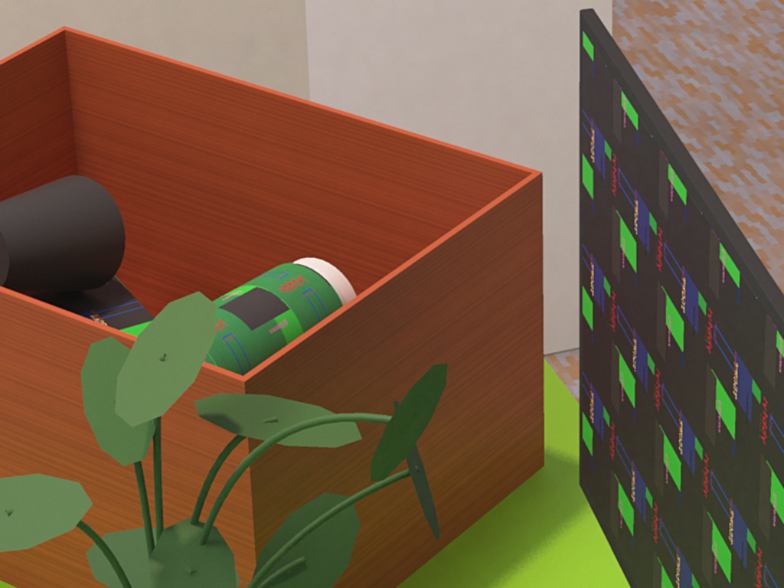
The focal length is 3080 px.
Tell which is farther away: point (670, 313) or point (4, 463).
Of point (670, 313) and point (4, 463), the more distant from the viewpoint is point (4, 463).
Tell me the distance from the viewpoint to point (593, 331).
Along the camera's viewing axis, point (593, 331) is 1.8 m out.
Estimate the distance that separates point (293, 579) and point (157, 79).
A string stretched from point (293, 579) to point (157, 79) would measure 0.6 m.
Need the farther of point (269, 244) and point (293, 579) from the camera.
From the camera's viewpoint, the farther of point (269, 244) and point (293, 579) is point (269, 244).
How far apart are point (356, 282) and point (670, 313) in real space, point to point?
Point (356, 282) and point (670, 313) sit about 0.5 m from each other.
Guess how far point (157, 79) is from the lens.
Judging by eye, point (157, 79) is 2.1 m from the camera.
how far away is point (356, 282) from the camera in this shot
Relative to the camera, point (356, 282) sits at a depth of 2.1 m.
